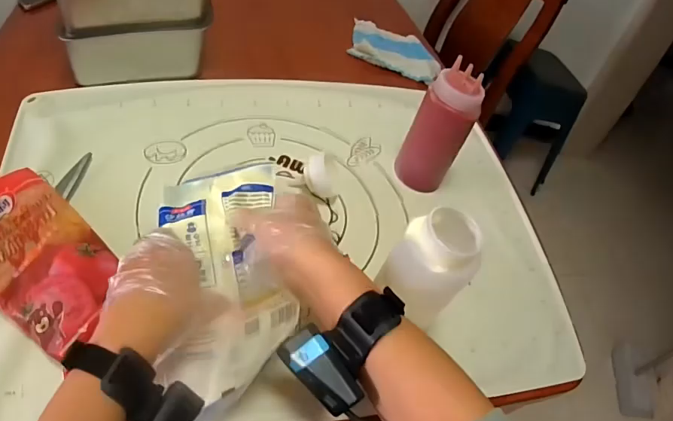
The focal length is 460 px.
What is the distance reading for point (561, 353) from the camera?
0.504 meters

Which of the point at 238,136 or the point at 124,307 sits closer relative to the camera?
the point at 124,307

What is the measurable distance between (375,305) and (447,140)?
278mm

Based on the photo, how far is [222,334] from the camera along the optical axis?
0.401 meters

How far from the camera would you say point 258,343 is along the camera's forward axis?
0.378 meters

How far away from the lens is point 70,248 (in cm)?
39.1

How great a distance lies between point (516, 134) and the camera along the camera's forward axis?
181.2 centimetres

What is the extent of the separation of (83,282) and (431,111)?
16.14 inches

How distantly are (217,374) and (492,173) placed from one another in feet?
1.636

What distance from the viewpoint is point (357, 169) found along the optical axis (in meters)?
0.600

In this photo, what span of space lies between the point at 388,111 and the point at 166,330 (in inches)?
19.30

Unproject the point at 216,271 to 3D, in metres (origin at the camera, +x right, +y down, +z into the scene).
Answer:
(-0.118, 0.059, 0.444)

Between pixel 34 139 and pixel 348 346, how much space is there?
1.567ft

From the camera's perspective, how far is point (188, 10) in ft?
1.854

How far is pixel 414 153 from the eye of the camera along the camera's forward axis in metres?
0.569

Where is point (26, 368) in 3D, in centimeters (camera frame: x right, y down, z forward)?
(-28.4, 13.6, 33.8)

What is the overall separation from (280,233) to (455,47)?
1.372 m

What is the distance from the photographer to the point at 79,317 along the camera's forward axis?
342 mm

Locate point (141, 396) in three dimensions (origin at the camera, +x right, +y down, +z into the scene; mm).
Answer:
(-130, 122, 273)
